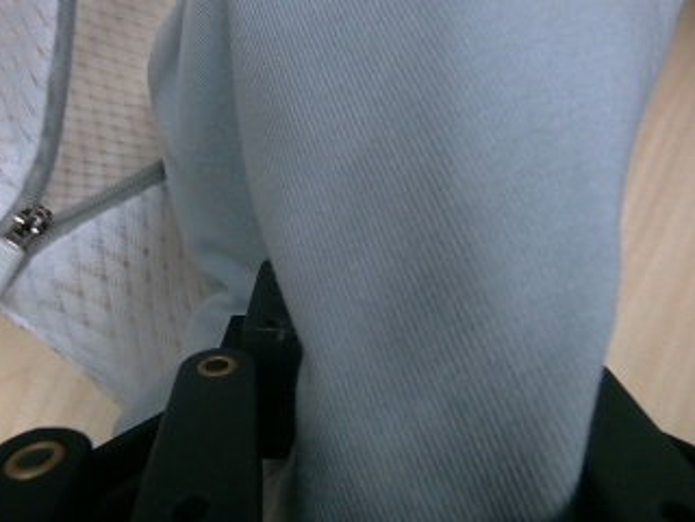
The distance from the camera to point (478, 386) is 2.5 in.
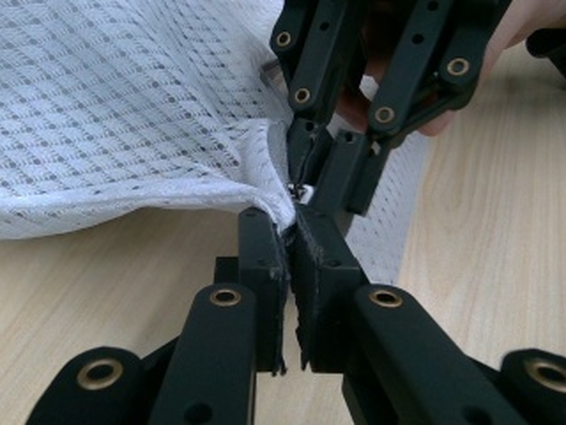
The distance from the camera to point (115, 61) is 5.5 in.
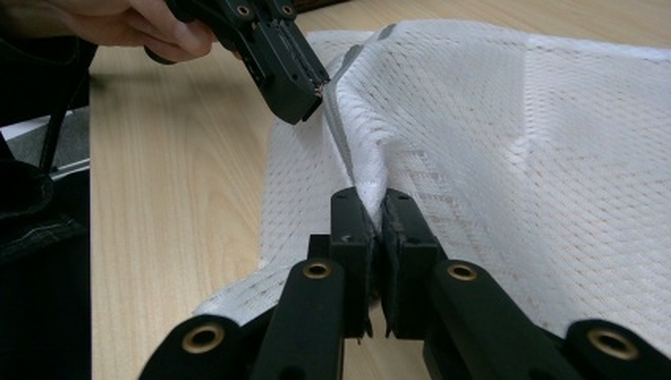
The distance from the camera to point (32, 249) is 10.6 in.
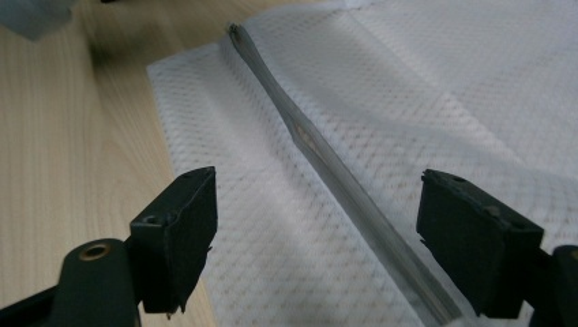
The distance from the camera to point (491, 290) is 2.7 in.
